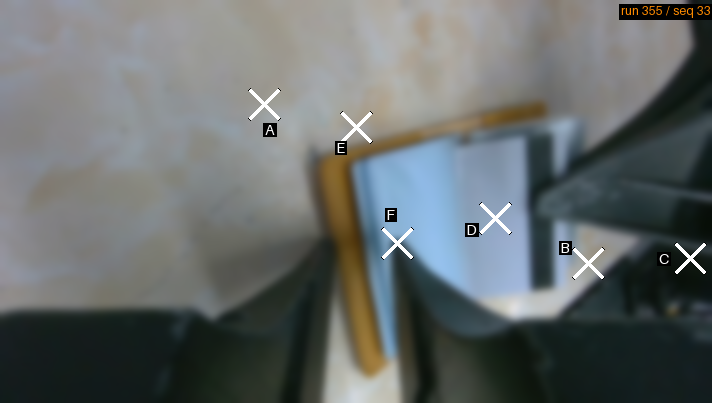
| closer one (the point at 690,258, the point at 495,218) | point at 495,218 |
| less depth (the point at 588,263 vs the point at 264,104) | point at 264,104 |
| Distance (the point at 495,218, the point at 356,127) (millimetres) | 87 |
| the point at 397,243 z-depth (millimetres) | 138 |
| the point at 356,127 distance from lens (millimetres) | 157 |
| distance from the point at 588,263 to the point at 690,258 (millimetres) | 146 |
